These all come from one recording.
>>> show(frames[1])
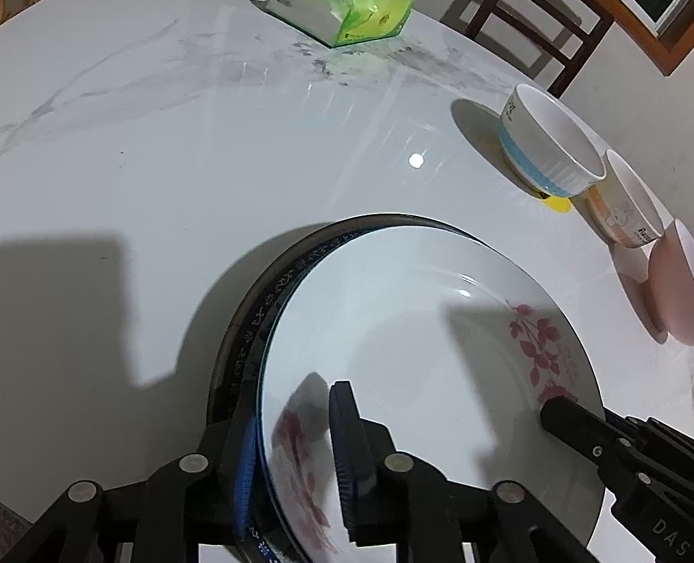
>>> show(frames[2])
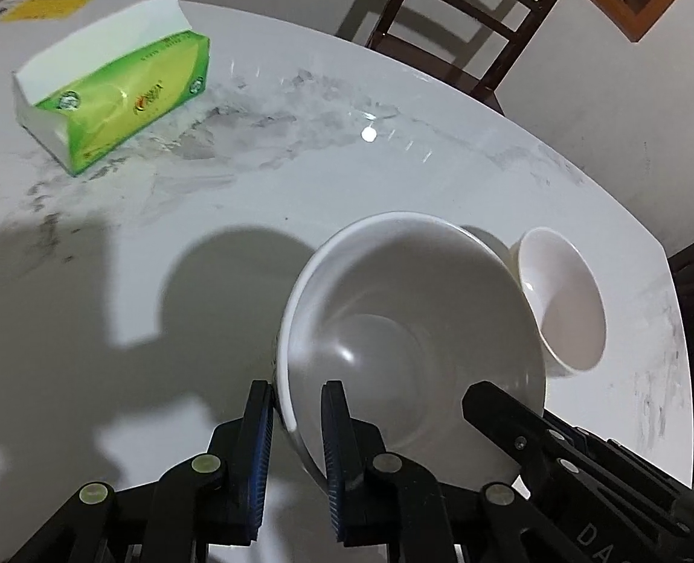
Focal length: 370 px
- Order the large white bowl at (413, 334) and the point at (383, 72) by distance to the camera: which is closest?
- The large white bowl at (413, 334)
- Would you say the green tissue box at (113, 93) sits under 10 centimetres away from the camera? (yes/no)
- No
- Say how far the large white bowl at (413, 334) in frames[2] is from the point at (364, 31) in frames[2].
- 97.9 centimetres
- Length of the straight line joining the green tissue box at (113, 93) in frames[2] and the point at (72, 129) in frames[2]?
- 3.6 centimetres
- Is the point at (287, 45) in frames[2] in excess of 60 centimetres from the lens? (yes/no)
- No
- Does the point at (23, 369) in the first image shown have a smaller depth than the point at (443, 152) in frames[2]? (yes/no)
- Yes
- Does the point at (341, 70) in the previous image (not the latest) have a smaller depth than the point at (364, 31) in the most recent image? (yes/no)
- Yes
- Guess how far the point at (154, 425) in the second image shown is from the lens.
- 16.3 centimetres
